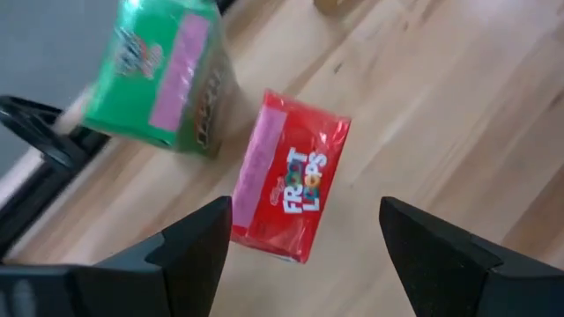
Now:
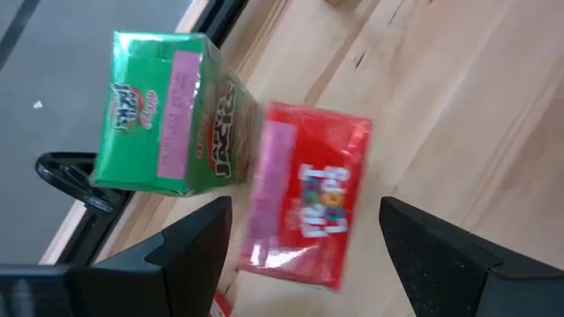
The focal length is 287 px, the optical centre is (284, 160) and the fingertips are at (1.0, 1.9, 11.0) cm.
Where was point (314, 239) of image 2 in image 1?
[291, 214]
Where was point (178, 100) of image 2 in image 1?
[182, 60]
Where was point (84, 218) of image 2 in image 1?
[37, 171]
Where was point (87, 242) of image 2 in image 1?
[35, 197]
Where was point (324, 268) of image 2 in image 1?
[296, 241]
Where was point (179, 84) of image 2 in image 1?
[185, 44]
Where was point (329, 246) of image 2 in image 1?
[303, 222]
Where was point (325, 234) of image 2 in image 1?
[301, 211]
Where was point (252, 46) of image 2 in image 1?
[243, 32]
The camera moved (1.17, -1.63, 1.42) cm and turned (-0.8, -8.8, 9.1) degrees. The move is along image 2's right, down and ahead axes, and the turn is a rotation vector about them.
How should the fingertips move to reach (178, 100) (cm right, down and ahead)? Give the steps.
In image 1: (182, 60)
Lens distortion: small
Corrected for the turn = (182, 60) rotated by (0.8, 8.8, -9.1) degrees = (215, 73)
Parallax in x = 215 − 178 = 37 px
Pixels from centre = 215 − 284 = -69 px
Depth = (focal length × move right − pixels from centre × move ahead) ÷ parallax = (287 × 1.17 − (-69) × 1.42) ÷ 37 = (335.79 − (-97.98)) ÷ 37 = 433.77 ÷ 37 = 11.7 cm
Right of the camera = (x − centre x) × depth ÷ focal length = (178 − 284) × 11.7 ÷ 287 = -4.3 cm
Down from the camera = (y − centre y) × depth ÷ focal length = (100 − 160) × 11.7 ÷ 287 = -2.4 cm
From the fingertips = (right, down, depth) − fingertips = (-4.3, -2.4, 11.7) − (1.0, 1.9, 11.0) = (-5.3, -4.3, 0.7) cm
Between the fingers? no
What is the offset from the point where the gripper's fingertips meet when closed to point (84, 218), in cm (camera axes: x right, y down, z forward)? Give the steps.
In image 1: (37, 171)
Lens distortion: small
Corrected for the turn = (37, 171) rotated by (0.8, 8.8, -9.1) degrees = (109, 198)
Parallax in x = 109 − 84 = 25 px
Pixels from centre = 109 − 284 = -175 px
Depth = (focal length × move right − pixels from centre × move ahead) ÷ parallax = (287 × 1.17 − (-175) × 1.42) ÷ 25 = (335.79 − (-248.5)) ÷ 25 = 584.29 ÷ 25 = 23.4 cm
Right of the camera ≈ -16.6 cm
Down from the camera ≈ 4.8 cm
From the fingertips = (right, down, depth) − fingertips = (-16.6, 4.8, 23.4) − (1.0, 1.9, 11.0) = (-17.6, 2.9, 12.4) cm
Between the fingers? no
